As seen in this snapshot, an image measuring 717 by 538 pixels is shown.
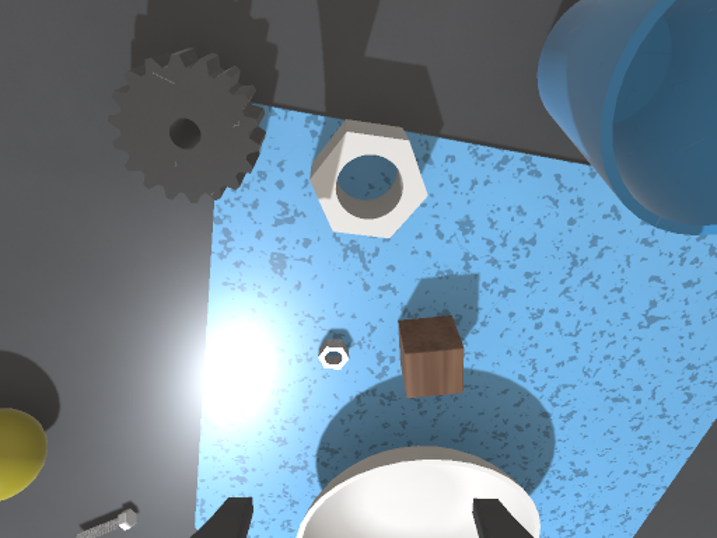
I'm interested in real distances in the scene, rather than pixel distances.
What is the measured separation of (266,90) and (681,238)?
0.623ft

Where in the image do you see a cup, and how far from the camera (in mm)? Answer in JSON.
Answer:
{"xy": [649, 102], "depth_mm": 193}

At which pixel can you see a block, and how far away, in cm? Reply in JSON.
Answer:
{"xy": [430, 356], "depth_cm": 21.9}

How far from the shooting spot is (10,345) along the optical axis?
23.9 centimetres

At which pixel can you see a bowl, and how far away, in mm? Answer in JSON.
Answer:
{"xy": [413, 496], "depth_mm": 295}

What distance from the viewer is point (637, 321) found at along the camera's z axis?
0.810 ft

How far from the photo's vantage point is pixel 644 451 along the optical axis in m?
0.29

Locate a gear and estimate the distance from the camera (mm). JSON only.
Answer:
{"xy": [172, 139], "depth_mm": 177}

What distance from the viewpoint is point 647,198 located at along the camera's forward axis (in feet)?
0.49

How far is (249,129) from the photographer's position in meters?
0.17

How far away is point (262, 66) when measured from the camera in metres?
0.19

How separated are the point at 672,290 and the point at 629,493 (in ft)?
0.48

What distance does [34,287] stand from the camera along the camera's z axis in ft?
0.74

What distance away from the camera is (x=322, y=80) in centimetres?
18.9

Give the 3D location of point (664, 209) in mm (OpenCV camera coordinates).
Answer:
(88, -17, 145)

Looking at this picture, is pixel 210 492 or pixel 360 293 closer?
pixel 360 293

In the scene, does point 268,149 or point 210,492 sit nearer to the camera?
point 268,149

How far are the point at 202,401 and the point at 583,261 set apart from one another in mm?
197

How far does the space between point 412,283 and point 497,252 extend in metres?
0.04

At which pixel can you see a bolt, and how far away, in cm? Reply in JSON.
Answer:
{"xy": [111, 526], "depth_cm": 29.3}

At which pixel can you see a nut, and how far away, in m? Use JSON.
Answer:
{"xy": [333, 360], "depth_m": 0.246}

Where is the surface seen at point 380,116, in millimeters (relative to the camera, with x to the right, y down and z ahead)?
(8, -59, 196)
